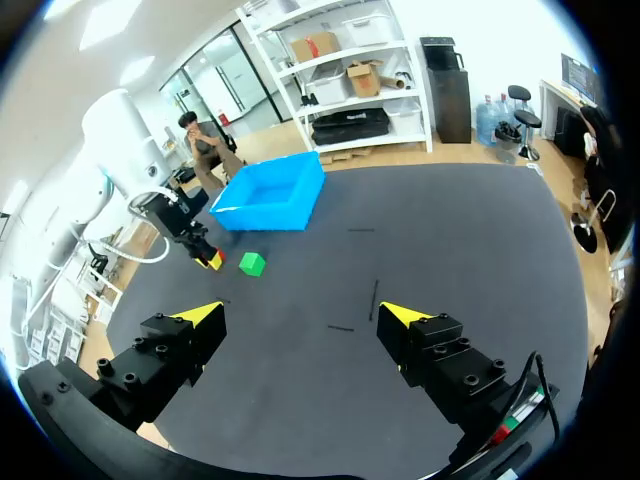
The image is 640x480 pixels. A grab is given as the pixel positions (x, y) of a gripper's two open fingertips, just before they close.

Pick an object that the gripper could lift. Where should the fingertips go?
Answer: [[245, 282], [265, 252]]

